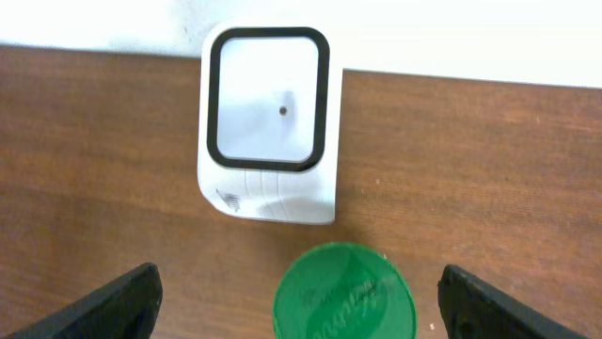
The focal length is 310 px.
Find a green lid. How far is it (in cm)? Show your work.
Location: (343, 297)
Edge pixels: (277, 290), (408, 290)
Size in pixels = 408 − 277 = 131 px
Real size ≈ 6.0 cm
Depth = focal length × real size ÷ size in pixels = 310 × 6.0 ÷ 131 = 14.2 cm
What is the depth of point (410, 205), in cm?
23.1
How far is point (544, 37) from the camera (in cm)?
20.5
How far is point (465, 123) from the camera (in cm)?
24.3
